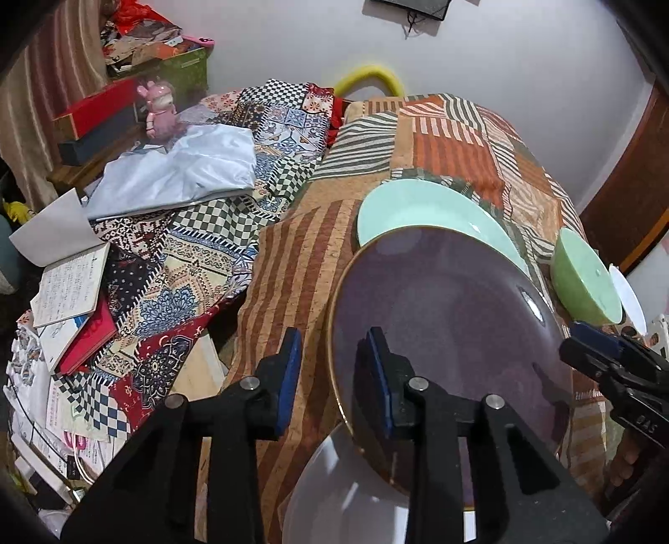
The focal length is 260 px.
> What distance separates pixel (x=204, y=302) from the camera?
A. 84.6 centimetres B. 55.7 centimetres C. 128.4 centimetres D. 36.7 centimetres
D
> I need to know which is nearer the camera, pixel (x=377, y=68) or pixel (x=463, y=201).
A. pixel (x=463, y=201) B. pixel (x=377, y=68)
A
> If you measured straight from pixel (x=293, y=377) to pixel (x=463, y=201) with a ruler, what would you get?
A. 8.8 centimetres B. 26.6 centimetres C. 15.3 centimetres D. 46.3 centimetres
B
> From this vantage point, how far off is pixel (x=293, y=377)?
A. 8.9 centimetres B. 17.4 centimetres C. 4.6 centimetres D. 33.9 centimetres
A
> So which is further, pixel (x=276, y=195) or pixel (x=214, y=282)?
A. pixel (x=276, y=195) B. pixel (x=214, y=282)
A
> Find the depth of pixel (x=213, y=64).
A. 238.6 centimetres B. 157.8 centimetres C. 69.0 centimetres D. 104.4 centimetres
D
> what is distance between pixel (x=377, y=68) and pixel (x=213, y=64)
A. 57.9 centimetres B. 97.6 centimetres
B
